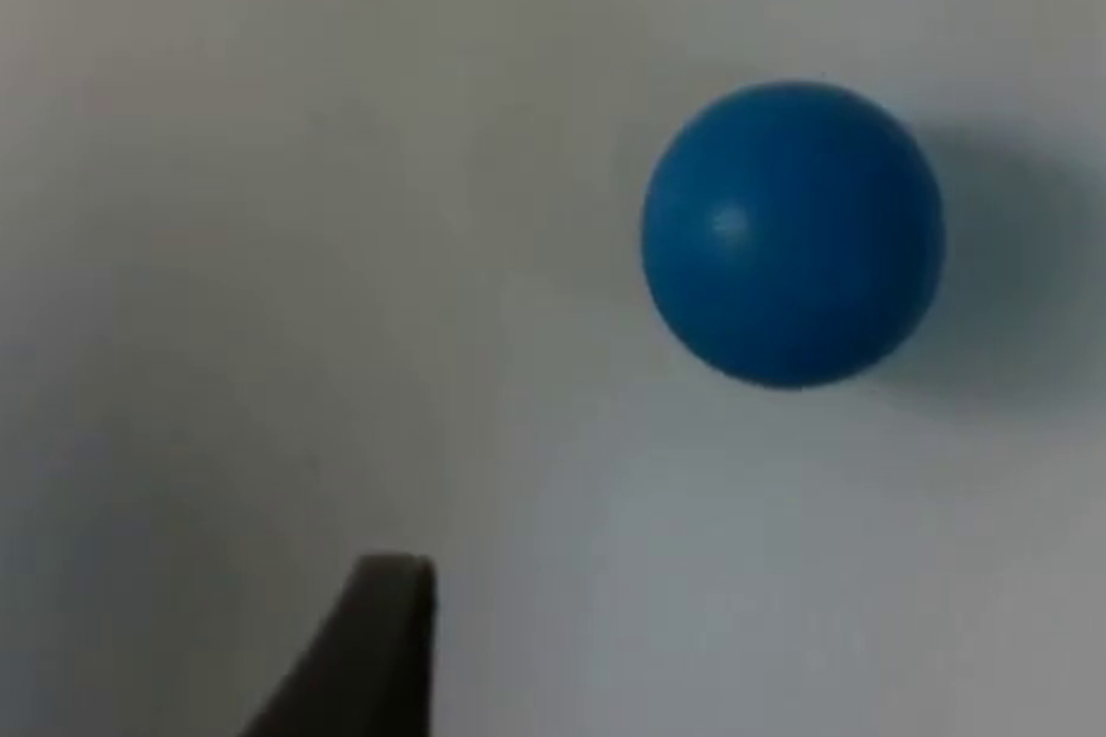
Input: At what distance from the camera does the ball appear?
Output: 8.1 inches
Input: open gripper how much for the ball?
Output: 1.7 inches
